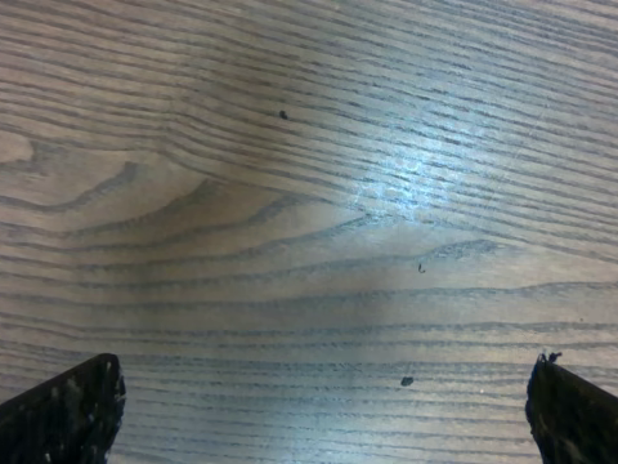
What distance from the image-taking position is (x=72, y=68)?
0.16 metres

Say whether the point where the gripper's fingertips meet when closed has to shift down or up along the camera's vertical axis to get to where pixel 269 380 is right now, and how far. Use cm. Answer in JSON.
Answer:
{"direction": "down", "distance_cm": 2.9}

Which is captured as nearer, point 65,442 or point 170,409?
point 65,442

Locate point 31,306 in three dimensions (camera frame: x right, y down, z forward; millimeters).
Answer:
(-112, 30, 175)

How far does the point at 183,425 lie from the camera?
18.1 centimetres

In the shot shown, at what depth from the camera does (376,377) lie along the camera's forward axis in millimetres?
177

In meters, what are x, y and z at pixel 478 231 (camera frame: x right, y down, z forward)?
(0.070, 0.000, 0.169)

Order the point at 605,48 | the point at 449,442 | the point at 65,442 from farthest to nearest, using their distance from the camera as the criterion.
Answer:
the point at 449,442, the point at 605,48, the point at 65,442

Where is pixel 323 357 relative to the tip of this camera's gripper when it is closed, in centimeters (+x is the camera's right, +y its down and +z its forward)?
(0.2, 1.9, 8.2)

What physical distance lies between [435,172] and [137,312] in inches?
5.29

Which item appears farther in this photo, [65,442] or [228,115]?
[228,115]

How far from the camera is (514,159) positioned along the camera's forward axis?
165mm

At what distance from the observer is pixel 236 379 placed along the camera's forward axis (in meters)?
0.18

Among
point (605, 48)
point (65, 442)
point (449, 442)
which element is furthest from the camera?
point (449, 442)

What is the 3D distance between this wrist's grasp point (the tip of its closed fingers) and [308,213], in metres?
0.09

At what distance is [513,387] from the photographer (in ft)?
0.58

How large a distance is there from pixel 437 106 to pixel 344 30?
4.6 centimetres

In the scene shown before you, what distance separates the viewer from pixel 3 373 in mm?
179

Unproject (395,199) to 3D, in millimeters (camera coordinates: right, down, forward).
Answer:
(35, -13, 168)

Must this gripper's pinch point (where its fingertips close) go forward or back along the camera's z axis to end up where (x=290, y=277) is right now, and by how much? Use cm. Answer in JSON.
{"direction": "forward", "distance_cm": 7.7}

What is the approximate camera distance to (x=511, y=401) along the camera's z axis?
17.8cm

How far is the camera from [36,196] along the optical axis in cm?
16.9

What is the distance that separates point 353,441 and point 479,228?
0.350 ft

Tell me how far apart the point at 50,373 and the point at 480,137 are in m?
0.20

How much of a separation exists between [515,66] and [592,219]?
0.07 metres

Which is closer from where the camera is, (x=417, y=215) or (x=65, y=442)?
(x=65, y=442)
